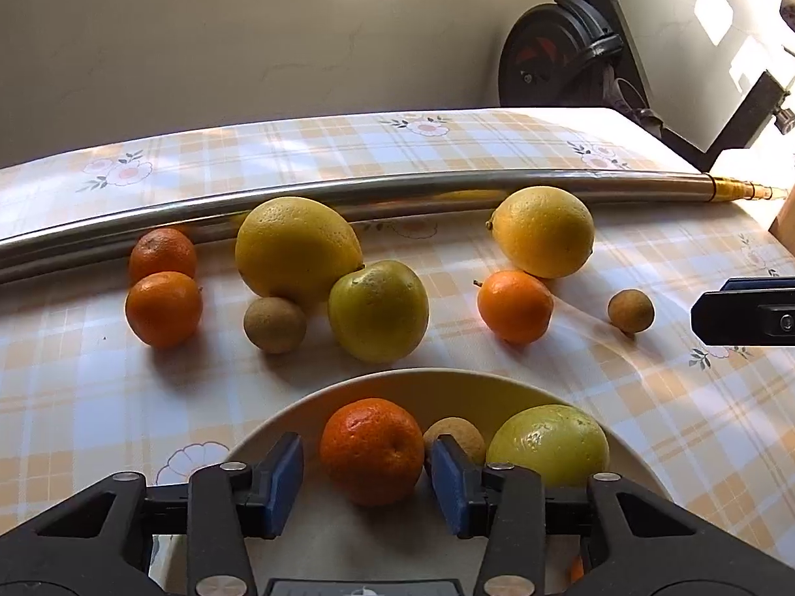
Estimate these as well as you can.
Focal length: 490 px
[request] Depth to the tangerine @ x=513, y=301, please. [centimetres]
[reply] Maybe 23.6 centimetres.
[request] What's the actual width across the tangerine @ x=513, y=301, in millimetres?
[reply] Roughly 41 millimetres.
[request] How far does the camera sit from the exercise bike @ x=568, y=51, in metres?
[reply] I'd estimate 1.019 metres.
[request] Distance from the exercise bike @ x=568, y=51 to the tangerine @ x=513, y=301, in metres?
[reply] 1.136 metres or so.
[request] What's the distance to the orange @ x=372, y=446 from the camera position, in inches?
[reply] I'd estimate 6.0 inches.
